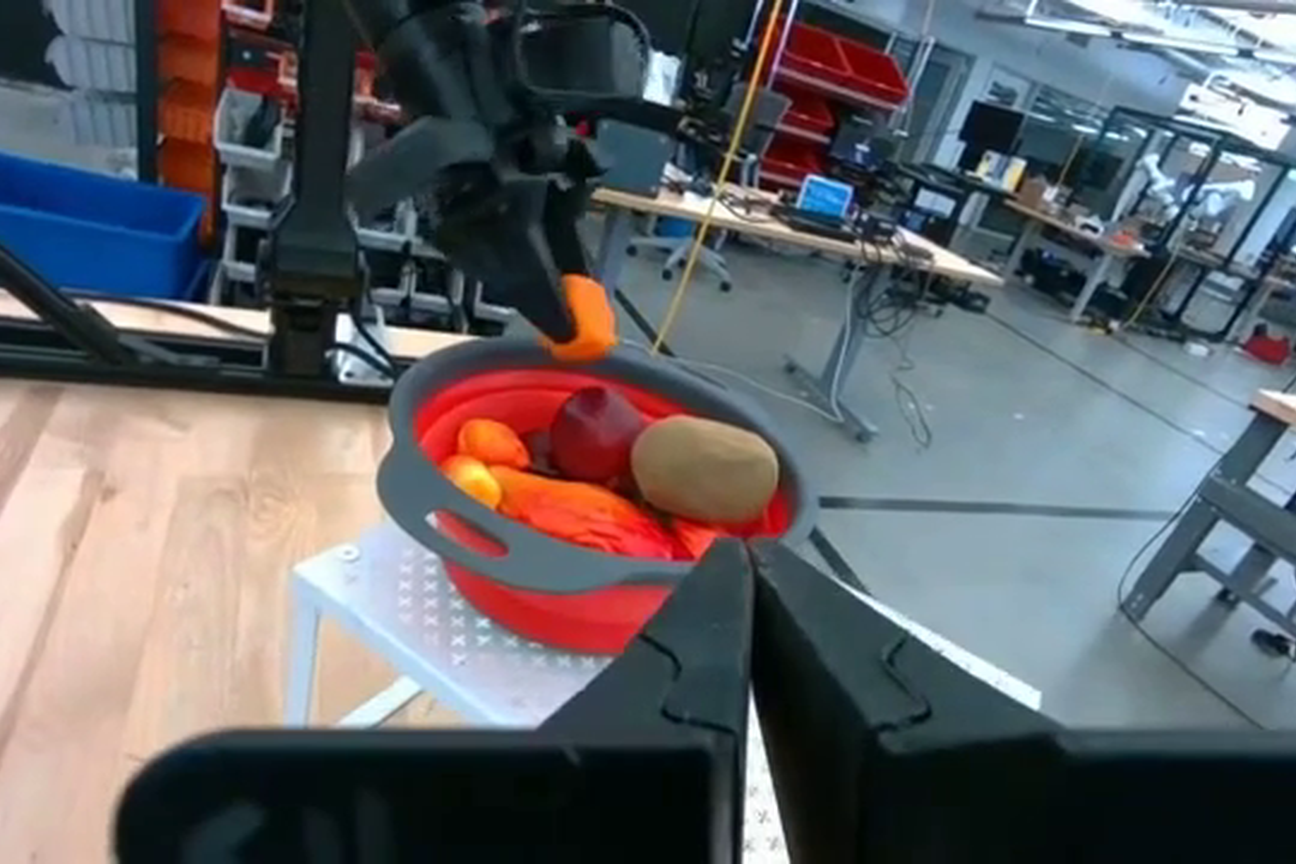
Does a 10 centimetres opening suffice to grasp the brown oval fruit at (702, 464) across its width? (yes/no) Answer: Yes
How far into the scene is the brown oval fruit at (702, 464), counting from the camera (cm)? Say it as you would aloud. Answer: Thirty-five centimetres
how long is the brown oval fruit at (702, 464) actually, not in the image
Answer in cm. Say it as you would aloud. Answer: Seven centimetres
